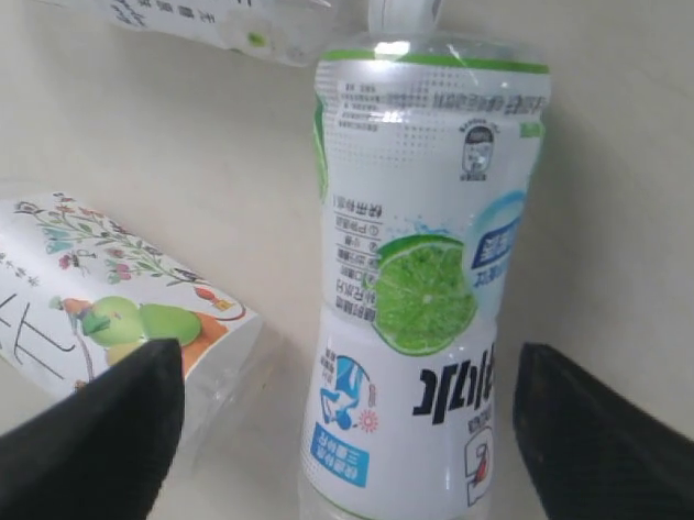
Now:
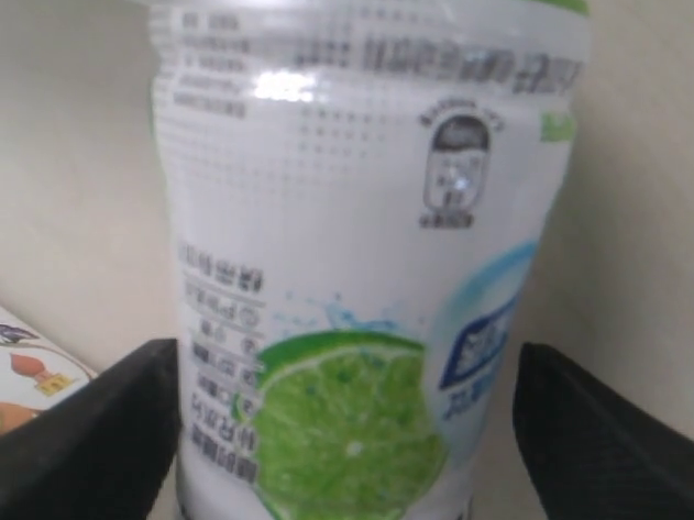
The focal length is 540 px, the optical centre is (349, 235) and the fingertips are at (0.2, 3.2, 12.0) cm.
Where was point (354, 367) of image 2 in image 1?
[427, 254]
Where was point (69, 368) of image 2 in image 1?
[227, 297]
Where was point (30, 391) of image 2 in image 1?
[210, 308]
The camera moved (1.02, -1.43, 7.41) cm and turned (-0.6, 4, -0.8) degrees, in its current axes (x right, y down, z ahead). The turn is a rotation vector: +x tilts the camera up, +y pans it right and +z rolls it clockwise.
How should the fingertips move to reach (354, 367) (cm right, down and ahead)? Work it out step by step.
Match in image 1: (427, 254)
Lens distortion: small
Corrected for the turn = (427, 254) rotated by (0.6, -4, 0.8) degrees = (389, 249)
Shift in y = 249 - 367 = -118 px
Pixels from centre = 249 - 235 = 14 px
Depth = (focal length · move down - pixels from centre · move ahead) / shift = (540 · (-1.43) - 14 · 7.41) / (-118) = (-772.2 - 103.74) / (-118) = -875.94 / (-118) = 7.4 cm
Right of the camera = (x - centre x) · depth / focal length = (354 - 349) · 7.4 / 540 = 0.1 cm
Down from the camera = (y - centre y) · depth / focal length = (367 - 235) · 7.4 / 540 = 1.8 cm
From the fingertips = (right, down, depth) - fingertips = (0.1, 1.8, 7.4) - (0.2, 3.2, 12.0) = (-0.1, -1.4, -4.6) cm
Between the fingers? no
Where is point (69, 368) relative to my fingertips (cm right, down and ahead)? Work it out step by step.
Match in image 1: (227, 297)
Lens distortion: small
Corrected for the turn = (227, 297) rotated by (0.6, -4, 0.8) degrees = (186, 290)
Shift in x = 186 - 69 = 117 px
Pixels from centre = 186 - 349 = -163 px
Depth = (focal length · move right - pixels from centre · move ahead) / shift = (540 · 1.02 - (-163) · 7.41) / 117 = (550.8 - (-1207.83)) / 117 = 1758.63 / 117 = 15.0 cm
Right of the camera = (x - centre x) · depth / focal length = (69 - 349) · 15.0 / 540 = -7.8 cm
Down from the camera = (y - centre y) · depth / focal length = (368 - 235) · 15.0 / 540 = 3.7 cm
From the fingertips = (right, down, depth) - fingertips = (-7.8, 3.7, 15.0) - (0.2, 3.2, 12.0) = (-8.0, 0.5, 3.0) cm
Between the fingers? no
